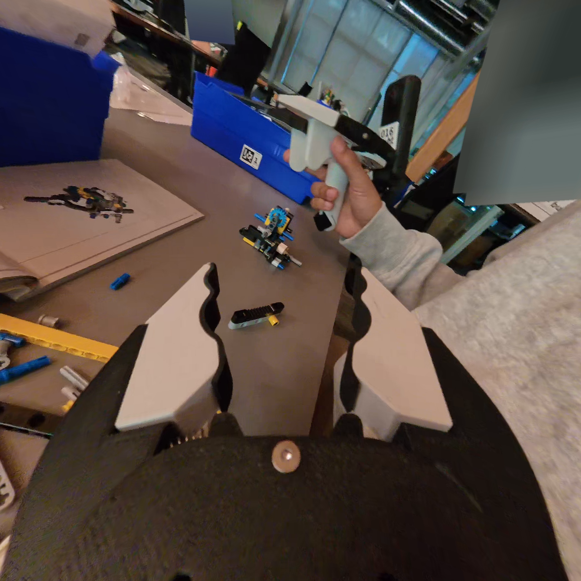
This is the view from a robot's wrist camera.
**Which is at a greater distance from the camera, the spot at pixel (414, 174) or the spot at pixel (187, 333)?
1: the spot at pixel (414, 174) 2: the spot at pixel (187, 333)**
1

**Say which is more distant from the camera: the spot at pixel (296, 241) or the spot at pixel (144, 212).
1: the spot at pixel (144, 212) 2: the spot at pixel (296, 241)**
2

**From where the camera stands, is the spot at pixel (560, 230) or the spot at pixel (185, 72) closer?
1: the spot at pixel (560, 230) 2: the spot at pixel (185, 72)**
1

**Depth of the spot at pixel (252, 23) from the viewer?
1: 4.591m 2: 2.797m 3: 1.705m**
1

**I'd like to know the distance between the spot at pixel (414, 174) and the spot at pixel (185, 72).
1: 1.342m 2: 7.120m 3: 4.082m 4: 2.340m**
4

